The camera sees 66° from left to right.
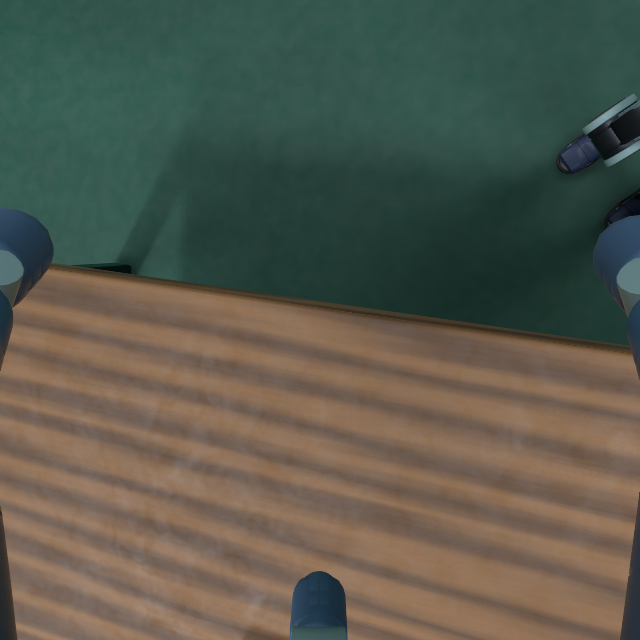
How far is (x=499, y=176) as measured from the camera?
1.307 meters

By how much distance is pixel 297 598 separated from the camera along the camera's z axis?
162 millimetres

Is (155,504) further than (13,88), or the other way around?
(13,88)

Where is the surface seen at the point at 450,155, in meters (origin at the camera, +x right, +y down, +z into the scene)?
(0.351, -0.443, 1.328)

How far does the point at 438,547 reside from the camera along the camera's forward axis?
1.945 feet

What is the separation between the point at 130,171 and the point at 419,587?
1.428 metres

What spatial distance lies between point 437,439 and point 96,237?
1.413 metres

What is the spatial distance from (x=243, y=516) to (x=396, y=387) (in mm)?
271

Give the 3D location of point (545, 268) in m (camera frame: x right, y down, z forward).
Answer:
(0.601, -0.137, 1.315)

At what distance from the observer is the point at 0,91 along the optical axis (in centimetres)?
161.4

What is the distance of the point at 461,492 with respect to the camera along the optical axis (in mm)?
576

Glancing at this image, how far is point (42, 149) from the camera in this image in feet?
5.282

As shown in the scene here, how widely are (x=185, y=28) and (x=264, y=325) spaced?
124.6 centimetres

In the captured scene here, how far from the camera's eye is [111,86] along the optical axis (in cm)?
152.2

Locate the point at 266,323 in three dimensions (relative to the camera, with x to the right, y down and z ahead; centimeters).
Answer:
(-6.5, 0.4, 60.1)

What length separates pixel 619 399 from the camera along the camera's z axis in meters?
0.522

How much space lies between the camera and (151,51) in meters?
1.477

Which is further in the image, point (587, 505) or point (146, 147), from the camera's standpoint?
point (146, 147)

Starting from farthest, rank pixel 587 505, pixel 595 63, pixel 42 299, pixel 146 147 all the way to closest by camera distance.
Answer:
pixel 146 147 > pixel 595 63 > pixel 42 299 > pixel 587 505

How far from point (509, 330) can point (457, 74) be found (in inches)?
38.87

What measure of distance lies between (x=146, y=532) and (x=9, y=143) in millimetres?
1515

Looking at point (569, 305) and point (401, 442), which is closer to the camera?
point (401, 442)

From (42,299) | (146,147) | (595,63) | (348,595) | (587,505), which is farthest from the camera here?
(146,147)
